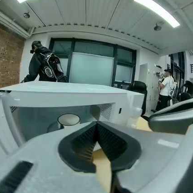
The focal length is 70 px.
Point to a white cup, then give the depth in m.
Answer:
(68, 120), 0.227 m

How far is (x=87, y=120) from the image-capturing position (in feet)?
1.278

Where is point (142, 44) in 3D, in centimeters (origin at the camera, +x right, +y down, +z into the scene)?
(189.8, -204.5, 202.9)

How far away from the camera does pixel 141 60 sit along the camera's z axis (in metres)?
2.263

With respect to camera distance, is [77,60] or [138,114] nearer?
[138,114]

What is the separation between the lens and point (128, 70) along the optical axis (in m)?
2.655

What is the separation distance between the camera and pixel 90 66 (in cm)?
243.1

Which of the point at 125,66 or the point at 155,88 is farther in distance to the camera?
the point at 125,66

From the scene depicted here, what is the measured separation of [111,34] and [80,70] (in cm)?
173.9

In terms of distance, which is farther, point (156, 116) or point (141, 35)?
point (141, 35)

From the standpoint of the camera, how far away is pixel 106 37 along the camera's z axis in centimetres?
192.2

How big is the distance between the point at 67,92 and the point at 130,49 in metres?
3.471

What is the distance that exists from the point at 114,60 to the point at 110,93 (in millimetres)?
2776

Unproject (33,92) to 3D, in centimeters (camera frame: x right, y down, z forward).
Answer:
(-11.7, -0.6, 10.1)

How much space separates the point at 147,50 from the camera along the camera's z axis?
2.194 meters

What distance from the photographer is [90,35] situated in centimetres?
188.0

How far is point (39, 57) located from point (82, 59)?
1.794m

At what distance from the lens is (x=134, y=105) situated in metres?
0.229
